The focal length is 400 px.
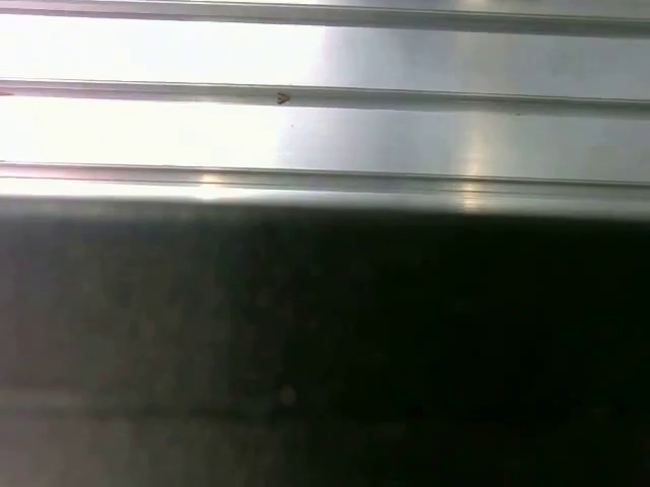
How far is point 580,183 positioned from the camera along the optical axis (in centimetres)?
18.5

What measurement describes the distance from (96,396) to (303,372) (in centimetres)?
8.1

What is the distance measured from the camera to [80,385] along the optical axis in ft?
0.511

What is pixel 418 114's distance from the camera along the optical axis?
19.0cm

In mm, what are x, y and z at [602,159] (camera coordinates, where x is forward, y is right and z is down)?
(187, 132, -42)

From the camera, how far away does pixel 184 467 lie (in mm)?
158

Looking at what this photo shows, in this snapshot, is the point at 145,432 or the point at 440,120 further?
the point at 440,120

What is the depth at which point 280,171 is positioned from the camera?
18.9 cm

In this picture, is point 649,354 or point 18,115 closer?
point 649,354

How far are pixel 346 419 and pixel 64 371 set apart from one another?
111mm

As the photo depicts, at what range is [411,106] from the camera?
19.2cm

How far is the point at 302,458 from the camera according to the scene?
156 mm

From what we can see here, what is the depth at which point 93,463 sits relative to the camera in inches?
6.20

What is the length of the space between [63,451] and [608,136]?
0.903 ft

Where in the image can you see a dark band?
[325, 336]

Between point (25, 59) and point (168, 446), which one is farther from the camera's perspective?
point (25, 59)

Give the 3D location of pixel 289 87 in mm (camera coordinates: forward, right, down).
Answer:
(192, -16, -77)

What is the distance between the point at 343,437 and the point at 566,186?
5.86 inches
